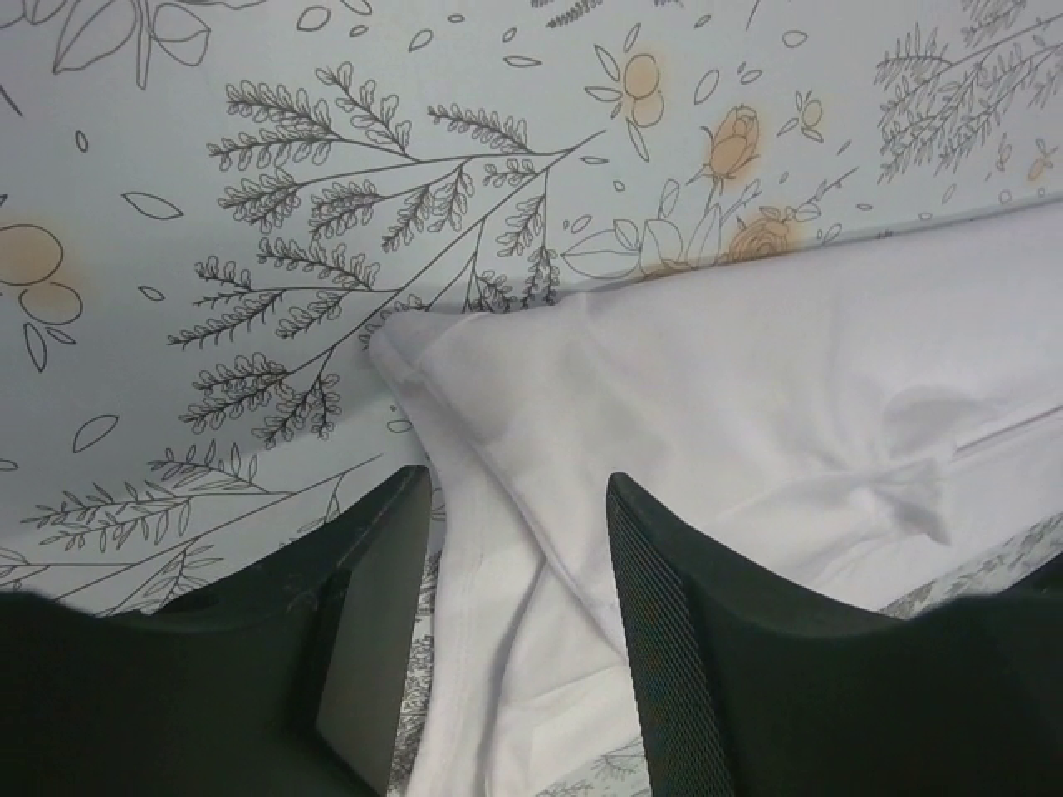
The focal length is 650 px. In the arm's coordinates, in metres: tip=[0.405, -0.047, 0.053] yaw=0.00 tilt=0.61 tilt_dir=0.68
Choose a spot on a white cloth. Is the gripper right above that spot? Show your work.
White cloth: at (842, 407)
Where the gripper would land: (467, 432)
Offset right in the picture ≈ 0.160 m
Offset up in the picture ≈ -0.035 m, after correcting for the viewing angle (in raw pixels, the point is above the landing spot)
Picture right, in the arm's axes = (cos(yaw), sin(yaw)) = (cos(0.00), sin(0.00)) = (1.000, 0.000)
Picture up, in the arm's axes = (-sin(yaw), cos(yaw)) = (0.000, 1.000)
Move = offset right · picture right + offset up · picture up = 0.160 · (1.000, 0.000) + (-0.035) · (0.000, 1.000) = (0.160, -0.035) m
Target = tip + move = (0.405, -0.047) + (0.160, -0.035) = (0.565, -0.082) m
Distance to move = √(0.160² + (-0.035)²) = 0.164 m
Lined up (within 0.02 m)? 0.164 ≥ 0.02, so no
